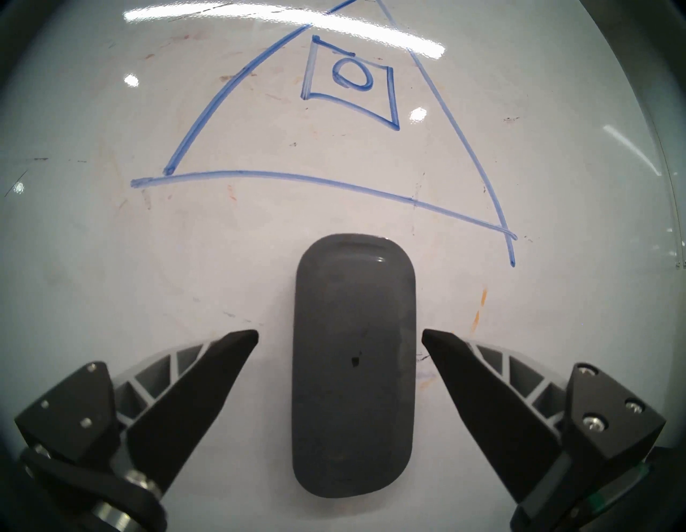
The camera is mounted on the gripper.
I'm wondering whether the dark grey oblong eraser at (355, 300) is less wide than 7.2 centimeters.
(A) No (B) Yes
B
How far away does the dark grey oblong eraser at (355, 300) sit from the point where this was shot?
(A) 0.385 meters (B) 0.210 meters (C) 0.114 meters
C
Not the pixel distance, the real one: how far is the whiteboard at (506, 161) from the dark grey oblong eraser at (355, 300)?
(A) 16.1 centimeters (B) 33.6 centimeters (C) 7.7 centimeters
A
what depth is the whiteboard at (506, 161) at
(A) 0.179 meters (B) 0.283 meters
A
